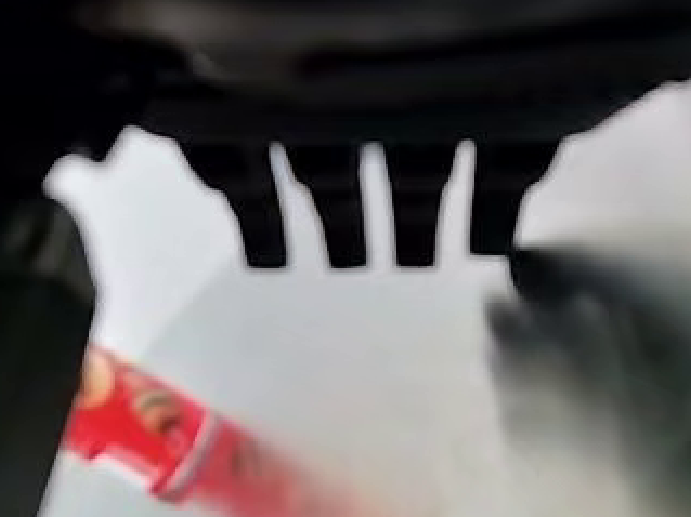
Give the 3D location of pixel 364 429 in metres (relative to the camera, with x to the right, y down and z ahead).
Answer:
(0.007, 0.061, 0.231)

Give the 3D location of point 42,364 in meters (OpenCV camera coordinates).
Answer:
(-0.030, 0.011, 0.068)

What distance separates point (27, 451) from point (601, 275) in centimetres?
11.6

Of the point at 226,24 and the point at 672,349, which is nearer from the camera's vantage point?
the point at 226,24

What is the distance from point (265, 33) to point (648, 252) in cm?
10.8

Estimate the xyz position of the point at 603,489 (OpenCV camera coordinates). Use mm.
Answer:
(52, 46, 125)

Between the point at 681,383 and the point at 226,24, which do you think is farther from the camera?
the point at 681,383

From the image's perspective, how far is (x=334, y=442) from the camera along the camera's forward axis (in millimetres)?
250

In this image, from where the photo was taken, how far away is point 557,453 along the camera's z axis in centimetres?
14.0

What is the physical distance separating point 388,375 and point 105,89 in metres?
0.179

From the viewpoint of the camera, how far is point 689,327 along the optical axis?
0.125 m

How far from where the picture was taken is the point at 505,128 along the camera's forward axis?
0.078 metres

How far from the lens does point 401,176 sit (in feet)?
0.321

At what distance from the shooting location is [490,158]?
0.099 meters

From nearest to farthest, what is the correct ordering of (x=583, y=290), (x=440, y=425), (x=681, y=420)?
(x=681, y=420) < (x=583, y=290) < (x=440, y=425)

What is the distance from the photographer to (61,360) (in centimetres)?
7.0

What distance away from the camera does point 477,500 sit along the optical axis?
15.4cm

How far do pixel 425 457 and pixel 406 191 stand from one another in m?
0.109

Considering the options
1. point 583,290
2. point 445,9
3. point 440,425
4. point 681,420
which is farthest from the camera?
point 440,425

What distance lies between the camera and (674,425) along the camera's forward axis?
0.121m

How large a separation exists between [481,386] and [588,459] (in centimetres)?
4.7
